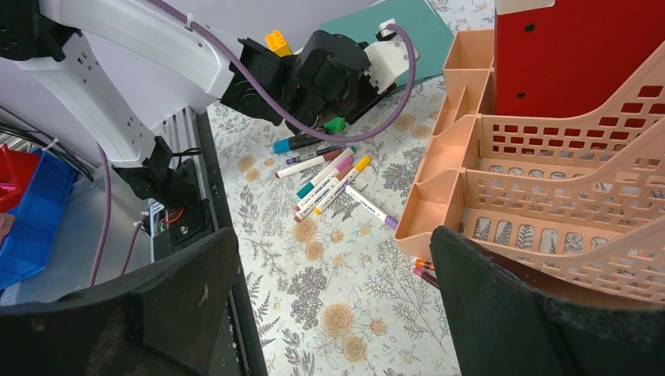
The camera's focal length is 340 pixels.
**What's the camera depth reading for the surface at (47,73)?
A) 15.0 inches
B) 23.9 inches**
A) 15.0 inches

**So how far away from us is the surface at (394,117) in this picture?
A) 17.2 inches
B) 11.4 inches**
A) 17.2 inches

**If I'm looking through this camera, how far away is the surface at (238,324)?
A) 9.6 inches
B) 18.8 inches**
B) 18.8 inches

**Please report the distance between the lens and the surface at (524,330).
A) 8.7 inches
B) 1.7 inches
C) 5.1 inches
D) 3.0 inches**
D) 3.0 inches

